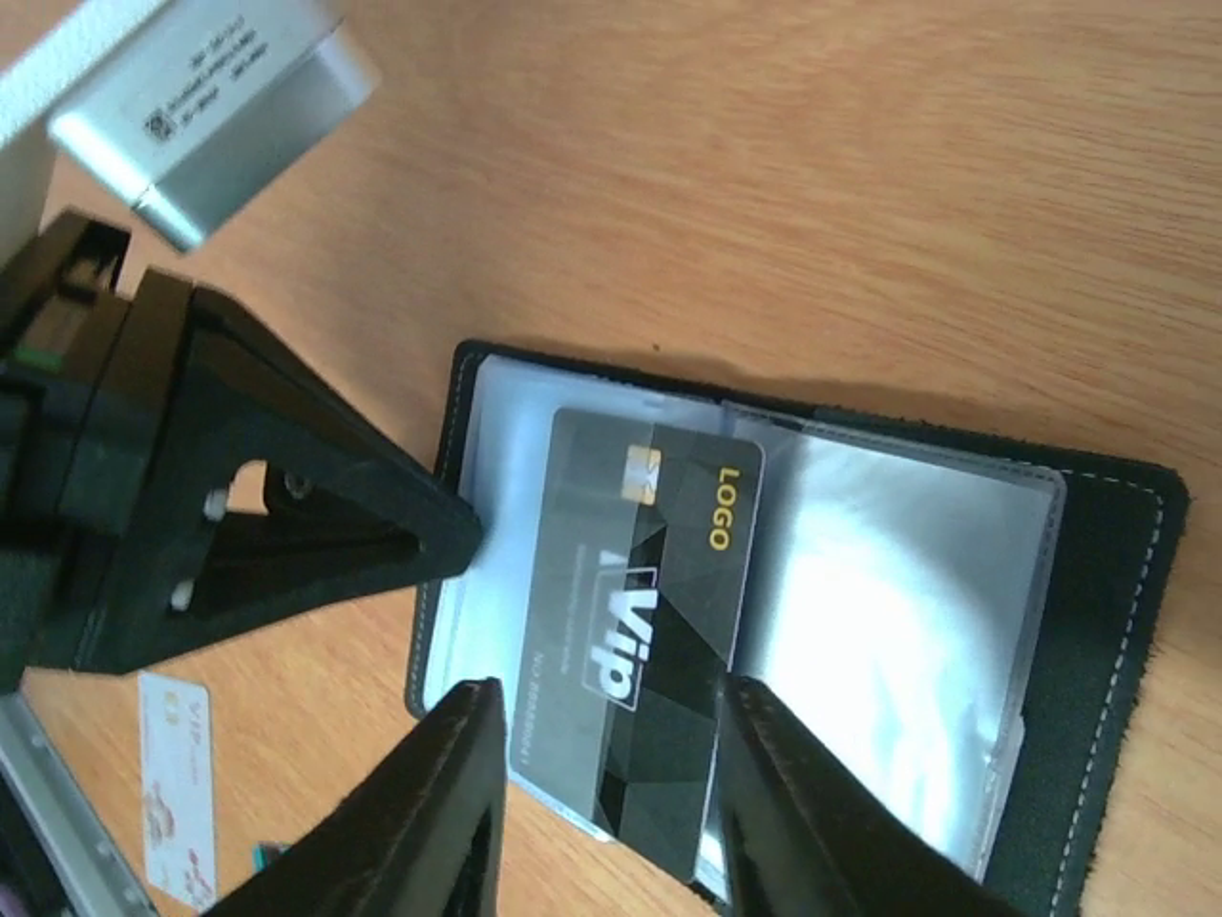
Question: To approach the white card at pixel (176, 717) from the side facing the grey VIP card at pixel (646, 524), do I come in from the right or left, in the camera view?
Answer: right

Question: Which of the white card at pixel (176, 717) or the grey VIP card at pixel (646, 524) could the wrist camera touch with a shorter straight move?
Answer: the grey VIP card

Question: Putting the white card at pixel (176, 717) and the grey VIP card at pixel (646, 524) in a lunchbox without changing their sideways order in the image, on which side does the white card at pixel (176, 717) end up: right or left?
Answer: left

